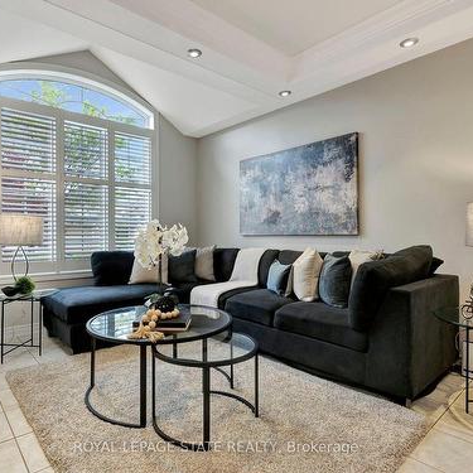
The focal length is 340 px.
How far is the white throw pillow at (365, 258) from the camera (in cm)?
288.5
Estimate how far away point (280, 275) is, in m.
3.258
